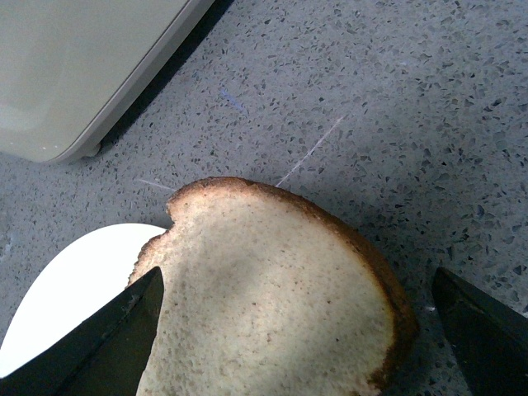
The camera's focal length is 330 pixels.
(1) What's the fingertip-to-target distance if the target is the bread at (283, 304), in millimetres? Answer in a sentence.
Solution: From the fingertips, the distance to the bread at (283, 304) comes to 10 mm.
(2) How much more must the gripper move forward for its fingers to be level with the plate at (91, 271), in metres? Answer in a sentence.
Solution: Along where the gripper points, the separation between its tips and the plate at (91, 271) is 0.055 m.
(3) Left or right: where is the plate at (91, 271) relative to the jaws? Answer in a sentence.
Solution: Relative to the gripper, the plate at (91, 271) is on the left.
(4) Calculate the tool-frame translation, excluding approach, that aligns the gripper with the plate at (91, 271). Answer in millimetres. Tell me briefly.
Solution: It's 100 mm left and 49 mm down.
